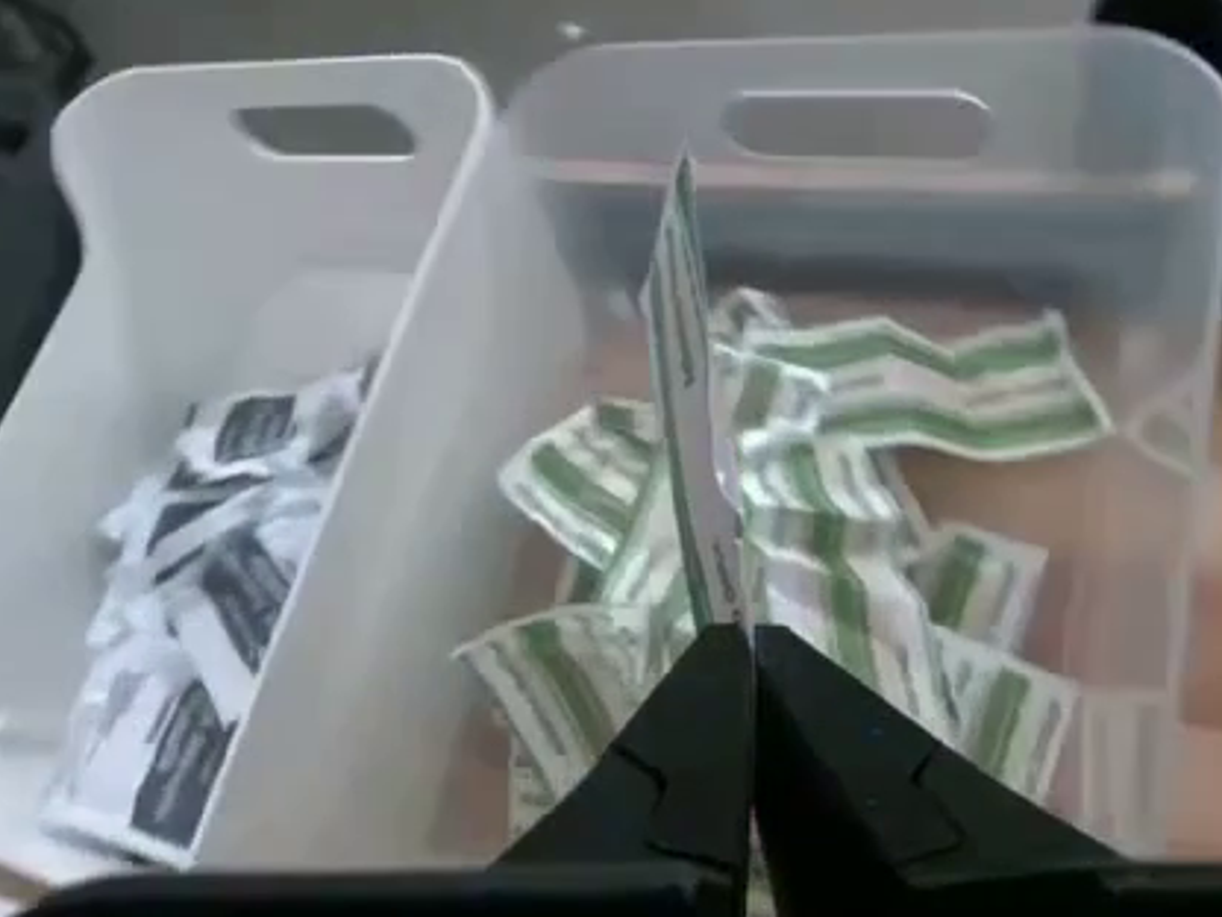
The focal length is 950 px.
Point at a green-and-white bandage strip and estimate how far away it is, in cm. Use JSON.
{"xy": [979, 568], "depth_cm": 20.0}
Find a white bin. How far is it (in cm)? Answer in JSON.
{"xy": [254, 245], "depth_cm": 29.6}
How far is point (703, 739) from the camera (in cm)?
7.5
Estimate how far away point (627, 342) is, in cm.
25.1
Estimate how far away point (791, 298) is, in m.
0.24
